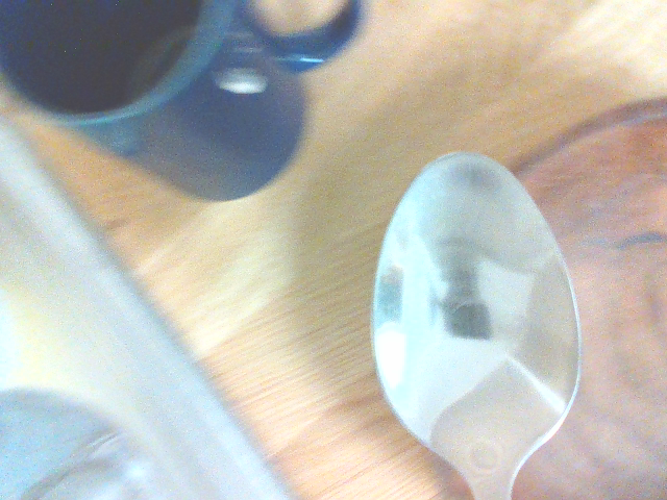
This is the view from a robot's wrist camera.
What's the distance to the spot at 449,99 from the camera position?

25.4 cm.

What's the distance to the spot at 461,58 from the camera position?

25.8 cm.

What's the distance to the spot at 414,44 from the camera position?

26.3 cm.

What's the distance to the spot at 368,296 from the camera position?

24.8 cm.

What's the distance to the spot at 554,91 from the camera position?

24.6 cm.

What's the distance to the spot at 611,211 from the camera position?

22.6 cm.

Could you tell me how far apart the spot at 449,99 and the spot at 461,58 really are?

1.8 cm.

